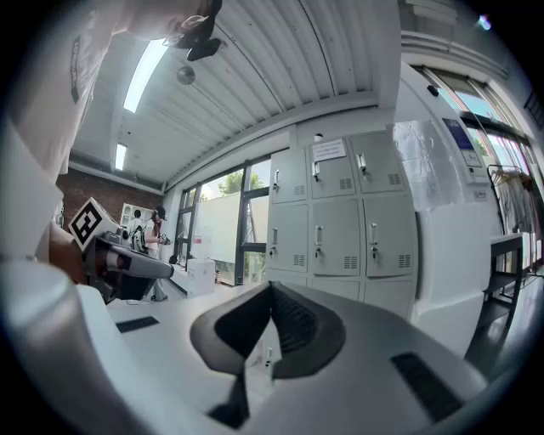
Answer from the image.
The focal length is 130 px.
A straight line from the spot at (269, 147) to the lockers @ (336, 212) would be 1.6 m long.
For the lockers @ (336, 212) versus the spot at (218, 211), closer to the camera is the lockers @ (336, 212).
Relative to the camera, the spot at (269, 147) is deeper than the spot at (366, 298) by 1.3 m.
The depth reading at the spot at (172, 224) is 3.0 m.
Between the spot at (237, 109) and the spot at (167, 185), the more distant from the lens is the spot at (167, 185).
